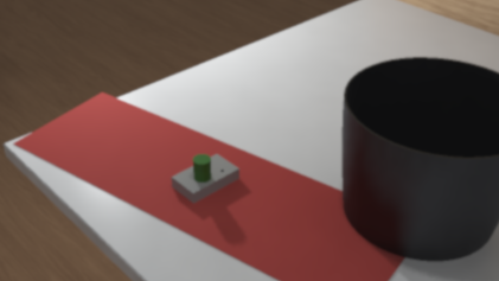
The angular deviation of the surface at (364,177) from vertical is 5 degrees.
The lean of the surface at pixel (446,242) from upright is 7 degrees.
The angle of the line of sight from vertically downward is 56 degrees.
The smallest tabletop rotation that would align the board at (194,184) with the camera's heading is 47 degrees.
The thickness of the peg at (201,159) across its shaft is 1 inch.
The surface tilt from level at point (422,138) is 83 degrees.
